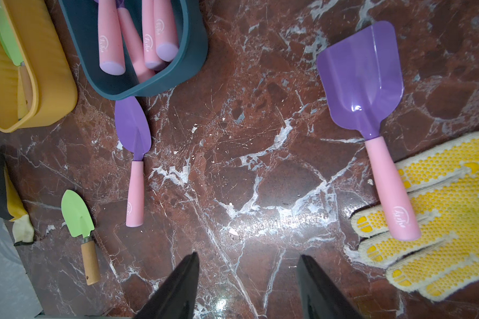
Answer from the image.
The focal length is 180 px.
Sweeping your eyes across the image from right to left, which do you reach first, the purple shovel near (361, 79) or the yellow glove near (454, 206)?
the yellow glove

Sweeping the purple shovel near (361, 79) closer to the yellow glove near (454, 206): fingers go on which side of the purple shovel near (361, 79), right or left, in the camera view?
left

